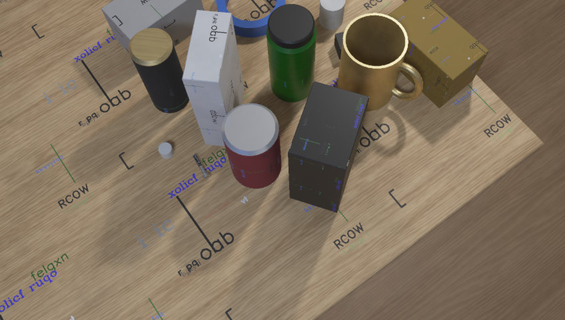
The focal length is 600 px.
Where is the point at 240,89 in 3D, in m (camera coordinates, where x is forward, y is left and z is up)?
(0.803, 0.056, 0.095)

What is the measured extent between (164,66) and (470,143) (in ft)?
1.344

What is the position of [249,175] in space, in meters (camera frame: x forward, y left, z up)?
(0.733, 0.040, -0.019)

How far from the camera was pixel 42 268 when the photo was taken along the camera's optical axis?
0.749 m

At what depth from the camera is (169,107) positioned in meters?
0.804

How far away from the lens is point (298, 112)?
82.2 cm

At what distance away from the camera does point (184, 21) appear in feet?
2.742

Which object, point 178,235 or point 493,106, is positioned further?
point 493,106

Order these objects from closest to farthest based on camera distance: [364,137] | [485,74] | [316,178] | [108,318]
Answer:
[316,178] → [108,318] → [364,137] → [485,74]

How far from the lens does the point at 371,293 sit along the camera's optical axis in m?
1.513

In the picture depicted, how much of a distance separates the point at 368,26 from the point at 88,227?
44.1 cm

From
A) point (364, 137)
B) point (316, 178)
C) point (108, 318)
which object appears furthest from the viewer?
point (364, 137)

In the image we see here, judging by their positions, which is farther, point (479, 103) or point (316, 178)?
point (479, 103)

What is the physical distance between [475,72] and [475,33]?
107.1 cm

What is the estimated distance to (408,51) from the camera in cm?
78.6

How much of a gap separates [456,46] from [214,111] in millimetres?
320

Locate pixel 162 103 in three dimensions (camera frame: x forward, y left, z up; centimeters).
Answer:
(79.4, 15.9, 7.5)

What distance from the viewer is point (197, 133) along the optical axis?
2.669 ft

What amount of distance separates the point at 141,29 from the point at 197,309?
0.369 metres

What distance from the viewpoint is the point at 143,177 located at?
0.791 m

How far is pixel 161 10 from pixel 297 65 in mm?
210

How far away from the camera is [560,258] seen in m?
1.535
